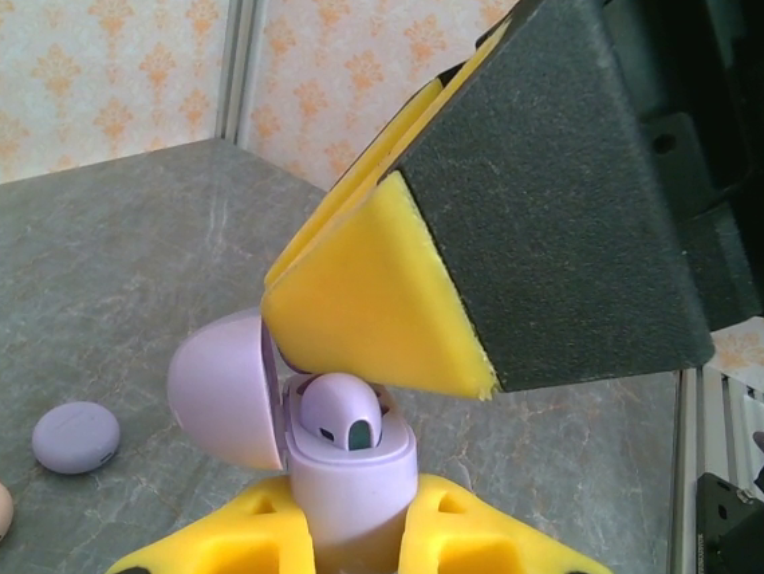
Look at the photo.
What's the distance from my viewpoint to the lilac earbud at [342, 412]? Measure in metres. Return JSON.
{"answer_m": 0.077}
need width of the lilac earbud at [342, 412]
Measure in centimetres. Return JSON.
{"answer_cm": 1.2}
